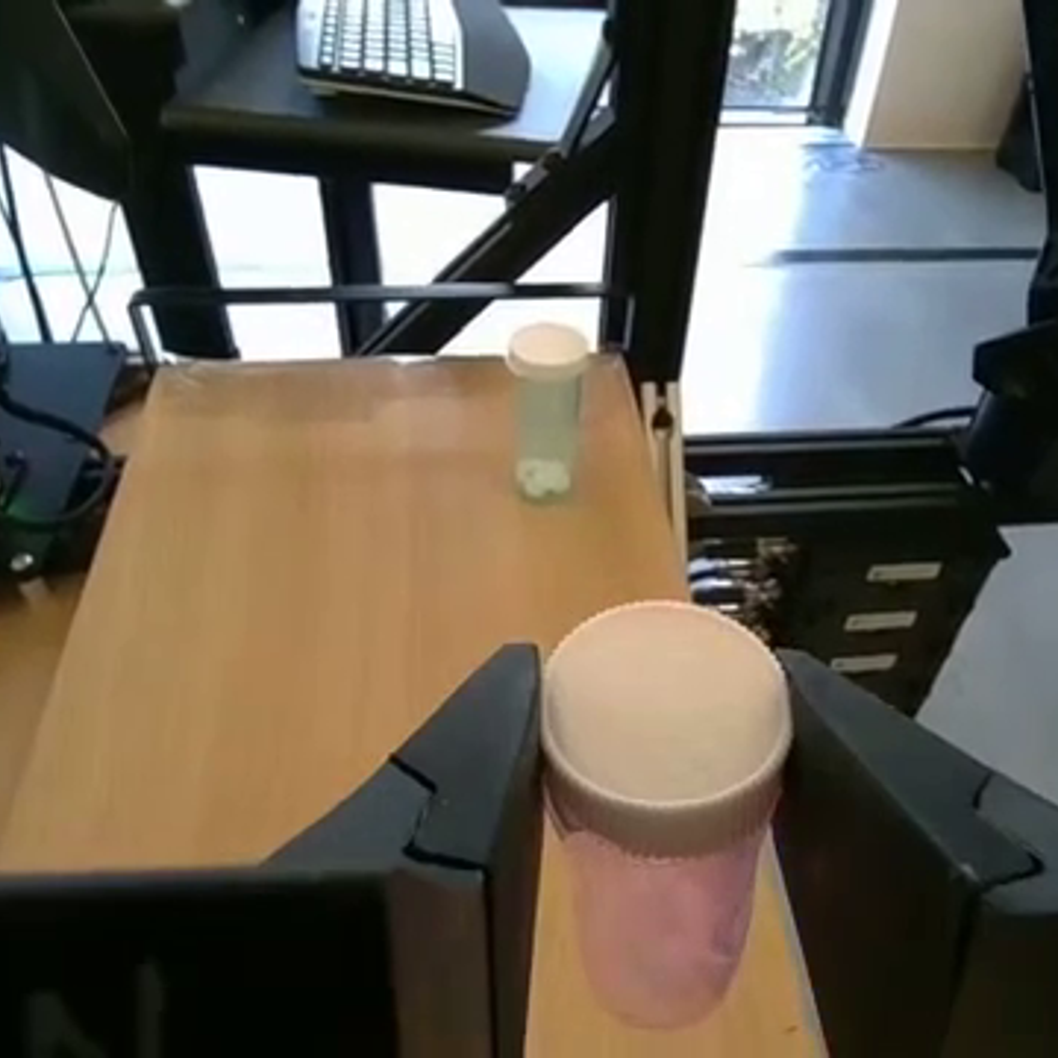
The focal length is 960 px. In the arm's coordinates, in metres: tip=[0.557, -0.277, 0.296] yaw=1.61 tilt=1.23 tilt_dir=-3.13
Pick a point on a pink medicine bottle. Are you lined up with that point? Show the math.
Pink medicine bottle: pixel (659, 794)
Going straight down, the gripper lands at: (669, 704)
Gap right in the image ≈ -0.003 m
Gap up in the image ≈ -0.017 m
Image right, in the arm's axes = (cos(yaw), sin(yaw)) = (cos(1.61), sin(1.61)) = (-0.039, 0.999)
Image up, in the arm's axes = (-sin(yaw), cos(yaw)) = (-0.999, -0.039)
Move = gap right × image right + gap up × image up = -0.003 × (-0.039, 0.999) + (-0.017) × (-0.999, -0.039) = (0.017, -0.002) m
Goal = tip + move = (0.557, -0.277) + (0.017, -0.002) = (0.574, -0.279) m
Distance to move = √(0.017² + (-0.002)²) = 0.017 m
Lined up (within 0.02 m)? 0.017 < 0.02, so yes
